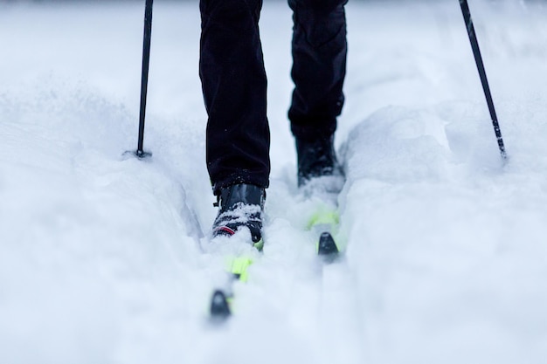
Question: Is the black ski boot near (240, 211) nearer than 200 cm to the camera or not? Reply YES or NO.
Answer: YES

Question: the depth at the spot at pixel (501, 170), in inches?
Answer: Looks like 58.4 in.

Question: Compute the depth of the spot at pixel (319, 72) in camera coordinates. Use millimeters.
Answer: The depth is 1839 mm.

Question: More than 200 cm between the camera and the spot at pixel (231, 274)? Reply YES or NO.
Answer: NO

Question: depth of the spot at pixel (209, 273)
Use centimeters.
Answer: Around 134.3 cm.

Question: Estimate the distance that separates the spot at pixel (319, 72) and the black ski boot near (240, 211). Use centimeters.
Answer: Around 49.3 cm, point to point.

